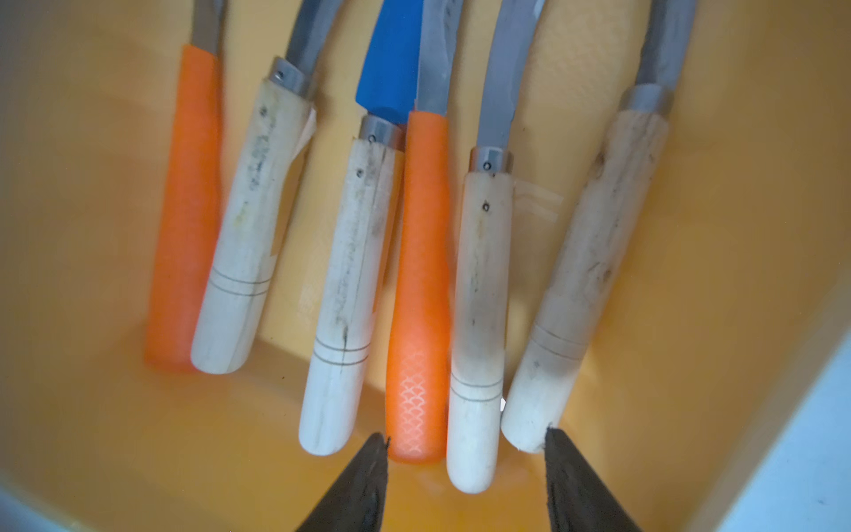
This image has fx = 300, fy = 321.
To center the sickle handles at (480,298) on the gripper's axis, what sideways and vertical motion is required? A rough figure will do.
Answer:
Right: 1 centimeter; up: 3 centimeters.
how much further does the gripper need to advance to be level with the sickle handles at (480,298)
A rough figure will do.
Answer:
4 centimeters.
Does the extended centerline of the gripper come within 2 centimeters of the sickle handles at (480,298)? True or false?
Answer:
False.
